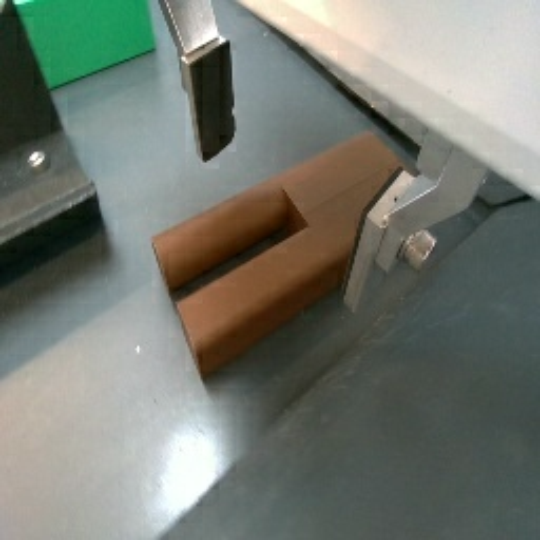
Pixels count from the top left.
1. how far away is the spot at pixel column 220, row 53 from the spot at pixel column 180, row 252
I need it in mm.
~75 mm
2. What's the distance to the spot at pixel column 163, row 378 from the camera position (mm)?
I'd estimate 159 mm.
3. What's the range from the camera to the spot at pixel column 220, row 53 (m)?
The spot at pixel column 220, row 53 sits about 0.14 m away.
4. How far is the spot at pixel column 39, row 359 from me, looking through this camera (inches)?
Maybe 6 in.
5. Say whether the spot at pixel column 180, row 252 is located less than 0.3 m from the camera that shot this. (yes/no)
yes
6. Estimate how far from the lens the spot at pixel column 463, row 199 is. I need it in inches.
It's roughly 4 in from the lens.
